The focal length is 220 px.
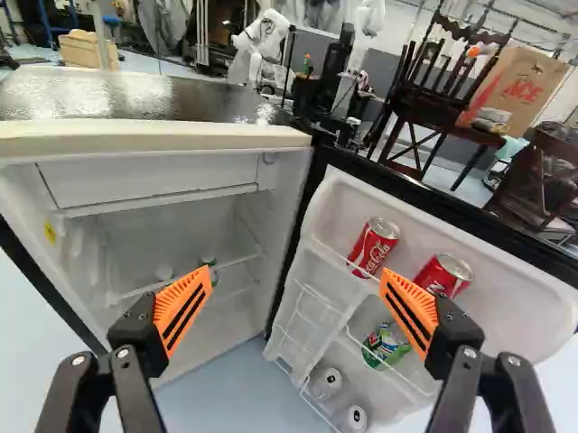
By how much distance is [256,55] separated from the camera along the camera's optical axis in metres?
2.05

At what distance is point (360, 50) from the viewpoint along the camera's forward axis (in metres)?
1.63

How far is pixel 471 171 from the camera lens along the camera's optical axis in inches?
134.00

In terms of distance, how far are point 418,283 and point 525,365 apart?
26.0 cm

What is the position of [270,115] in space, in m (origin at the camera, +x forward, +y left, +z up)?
(0.436, 0.056, 0.221)

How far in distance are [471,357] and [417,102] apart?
200.9cm

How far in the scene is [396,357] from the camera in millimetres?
417

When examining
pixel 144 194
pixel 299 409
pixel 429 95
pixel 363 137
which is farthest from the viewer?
pixel 363 137

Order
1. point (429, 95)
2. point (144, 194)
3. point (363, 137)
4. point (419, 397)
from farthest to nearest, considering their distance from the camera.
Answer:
point (363, 137) > point (429, 95) > point (419, 397) > point (144, 194)

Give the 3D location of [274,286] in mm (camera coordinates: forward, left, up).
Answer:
(660, 74, -189)

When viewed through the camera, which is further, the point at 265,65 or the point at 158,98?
the point at 265,65

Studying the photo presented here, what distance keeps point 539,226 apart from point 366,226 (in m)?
1.65

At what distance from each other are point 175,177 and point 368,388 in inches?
26.86

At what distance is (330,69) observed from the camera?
2238 mm

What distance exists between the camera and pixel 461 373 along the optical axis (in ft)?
0.31

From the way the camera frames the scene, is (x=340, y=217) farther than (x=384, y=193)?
Yes

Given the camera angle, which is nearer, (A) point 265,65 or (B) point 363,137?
(A) point 265,65

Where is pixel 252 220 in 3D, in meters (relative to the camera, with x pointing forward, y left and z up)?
(0.708, 0.150, 0.014)

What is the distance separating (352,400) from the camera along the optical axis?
2.016 ft

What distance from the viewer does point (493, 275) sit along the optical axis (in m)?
0.32

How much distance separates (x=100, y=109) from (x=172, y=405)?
0.80m

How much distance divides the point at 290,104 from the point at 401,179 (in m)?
2.33

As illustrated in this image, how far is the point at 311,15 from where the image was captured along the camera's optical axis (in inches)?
127.58
